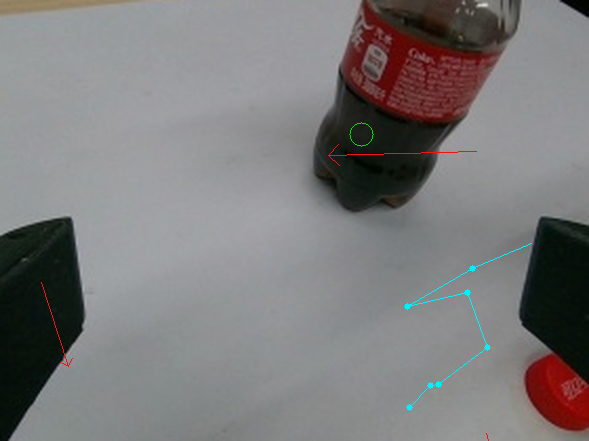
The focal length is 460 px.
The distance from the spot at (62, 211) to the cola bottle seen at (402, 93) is sixteen centimetres.
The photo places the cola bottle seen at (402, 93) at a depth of nineteen centimetres.
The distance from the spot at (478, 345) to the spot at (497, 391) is two centimetres.
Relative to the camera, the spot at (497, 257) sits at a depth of twenty-four centimetres.
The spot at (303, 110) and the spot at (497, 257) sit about fourteen centimetres from each other.
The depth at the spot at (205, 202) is twenty-three centimetres.
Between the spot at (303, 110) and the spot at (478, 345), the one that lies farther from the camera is the spot at (303, 110).
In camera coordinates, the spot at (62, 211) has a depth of twenty centimetres.
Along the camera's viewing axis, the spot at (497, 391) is nineteen centimetres out.
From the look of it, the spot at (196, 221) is twenty-two centimetres from the camera.
